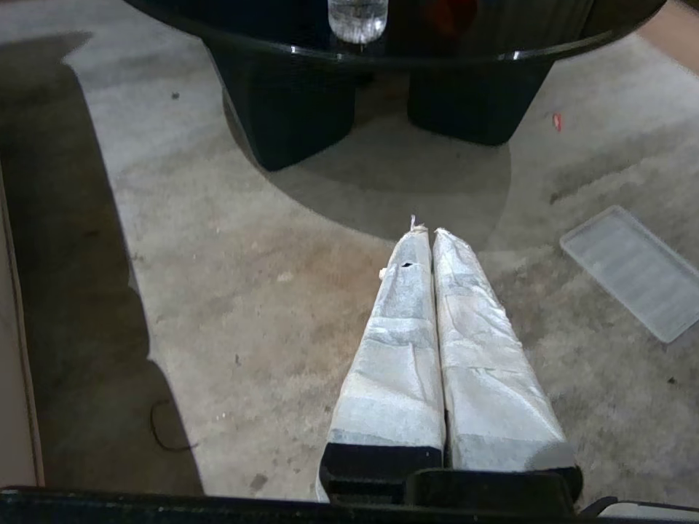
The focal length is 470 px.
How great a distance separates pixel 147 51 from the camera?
129.8 cm

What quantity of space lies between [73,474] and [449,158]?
0.898 meters

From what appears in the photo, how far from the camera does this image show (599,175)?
103.7 centimetres

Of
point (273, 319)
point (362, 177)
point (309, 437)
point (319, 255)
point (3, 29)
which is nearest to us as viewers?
point (309, 437)

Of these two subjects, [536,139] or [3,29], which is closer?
[536,139]

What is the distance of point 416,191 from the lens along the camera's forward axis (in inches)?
39.39

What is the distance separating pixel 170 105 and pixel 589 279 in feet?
3.332

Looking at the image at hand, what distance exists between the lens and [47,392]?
0.751 meters

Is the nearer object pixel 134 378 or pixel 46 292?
pixel 134 378

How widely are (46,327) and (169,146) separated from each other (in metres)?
0.461

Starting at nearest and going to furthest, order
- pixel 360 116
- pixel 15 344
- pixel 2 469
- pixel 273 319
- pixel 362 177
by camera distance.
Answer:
pixel 2 469
pixel 15 344
pixel 273 319
pixel 362 177
pixel 360 116

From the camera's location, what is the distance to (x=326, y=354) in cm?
78.5

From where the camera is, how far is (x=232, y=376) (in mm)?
765

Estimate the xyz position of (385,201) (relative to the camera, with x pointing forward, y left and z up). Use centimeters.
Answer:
(98.3, -7.6, 12.4)

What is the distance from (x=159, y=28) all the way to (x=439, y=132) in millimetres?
862

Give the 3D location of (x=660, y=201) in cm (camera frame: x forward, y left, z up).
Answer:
(99.1, -68.9, 13.3)

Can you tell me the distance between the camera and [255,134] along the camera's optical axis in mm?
922

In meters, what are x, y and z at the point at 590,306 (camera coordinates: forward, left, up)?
(0.836, -0.444, -0.083)

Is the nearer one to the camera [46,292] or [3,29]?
[46,292]

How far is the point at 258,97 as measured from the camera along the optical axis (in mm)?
853

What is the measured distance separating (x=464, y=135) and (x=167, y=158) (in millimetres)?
663

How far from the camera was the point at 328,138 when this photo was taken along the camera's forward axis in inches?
41.62
